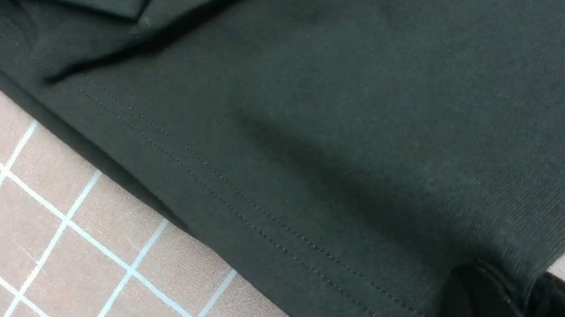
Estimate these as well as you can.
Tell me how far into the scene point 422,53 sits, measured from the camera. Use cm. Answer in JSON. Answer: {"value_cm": 19.6}
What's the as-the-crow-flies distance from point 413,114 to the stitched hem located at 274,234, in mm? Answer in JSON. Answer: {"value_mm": 70}
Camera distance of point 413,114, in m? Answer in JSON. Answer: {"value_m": 0.192}
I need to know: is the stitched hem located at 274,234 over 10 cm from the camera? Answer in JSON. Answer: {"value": true}
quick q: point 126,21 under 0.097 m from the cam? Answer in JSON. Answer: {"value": false}
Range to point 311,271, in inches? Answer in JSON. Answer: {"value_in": 7.7}
